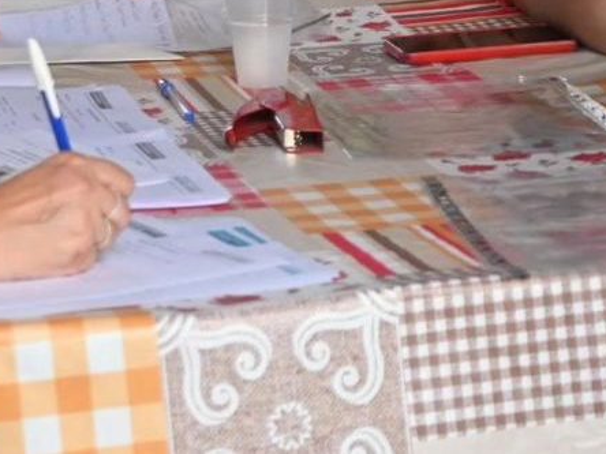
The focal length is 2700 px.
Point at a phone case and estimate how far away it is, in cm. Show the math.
Location: (478, 51)
Opposite edges: (388, 53), (578, 47)
Apparent span = sqrt((578 - 388)^2 + (53 - 47)^2) = 190 px
Real span ≈ 13.8 cm
Depth = focal length * real span / apparent span = 2700 * 13.8 / 190 = 196.1 cm
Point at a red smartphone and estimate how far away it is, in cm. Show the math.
Location: (478, 44)
Opposite edges: (384, 49), (573, 40)
Apparent span = sqrt((573 - 384)^2 + (49 - 40)^2) = 189 px
Real span ≈ 13.9 cm
Depth = focal length * real span / apparent span = 2700 * 13.9 / 189 = 198.6 cm
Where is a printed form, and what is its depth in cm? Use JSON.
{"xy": [119, 277], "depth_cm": 149.7}
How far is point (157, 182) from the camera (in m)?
1.649
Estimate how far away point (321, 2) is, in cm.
215.9
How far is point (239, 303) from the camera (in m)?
1.472
